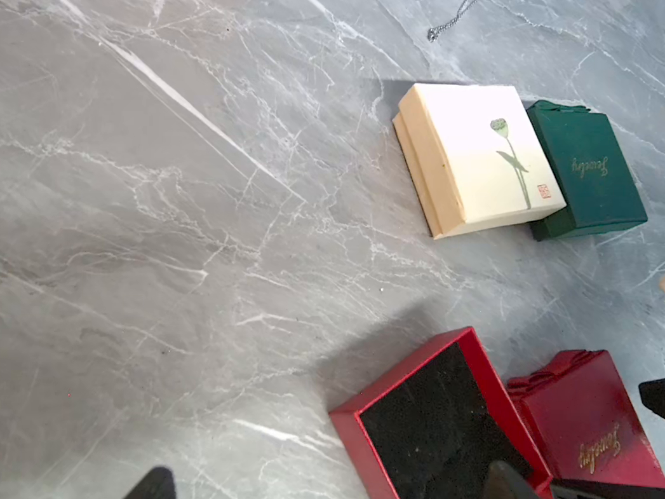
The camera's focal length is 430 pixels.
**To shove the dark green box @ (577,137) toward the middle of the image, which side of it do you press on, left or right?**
right

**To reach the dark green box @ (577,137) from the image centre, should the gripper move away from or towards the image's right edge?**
towards

